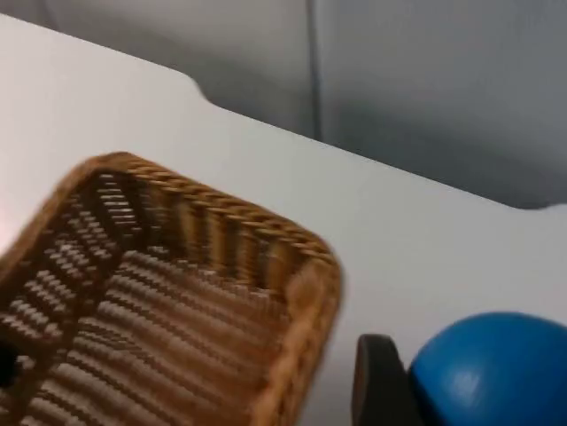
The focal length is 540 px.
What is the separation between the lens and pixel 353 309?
1.537 feet

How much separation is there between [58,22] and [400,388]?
0.782 m

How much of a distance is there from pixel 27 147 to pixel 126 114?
0.107m

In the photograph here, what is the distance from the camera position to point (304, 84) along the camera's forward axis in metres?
0.606

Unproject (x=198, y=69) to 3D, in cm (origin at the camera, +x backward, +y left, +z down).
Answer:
(-67.1, 10.4, -19.7)

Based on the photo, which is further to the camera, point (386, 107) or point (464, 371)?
point (386, 107)

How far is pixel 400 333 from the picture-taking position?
456mm

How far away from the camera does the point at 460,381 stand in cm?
10.2

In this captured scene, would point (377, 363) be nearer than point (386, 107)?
Yes

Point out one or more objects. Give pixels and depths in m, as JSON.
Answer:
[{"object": "blue ball", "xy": [496, 374], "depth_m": 0.100}, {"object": "grey partition wall", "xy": [443, 80], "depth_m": 0.514}]

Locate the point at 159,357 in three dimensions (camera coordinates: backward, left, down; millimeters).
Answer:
(-439, 99, 104)

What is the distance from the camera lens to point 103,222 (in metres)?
0.444

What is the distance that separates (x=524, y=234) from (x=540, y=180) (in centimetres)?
9.9

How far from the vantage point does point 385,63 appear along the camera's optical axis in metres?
0.528

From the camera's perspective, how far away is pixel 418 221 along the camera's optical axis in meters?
0.511

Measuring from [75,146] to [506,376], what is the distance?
54.8 cm

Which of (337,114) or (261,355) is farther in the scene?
(337,114)

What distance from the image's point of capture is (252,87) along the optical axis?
65.0 centimetres
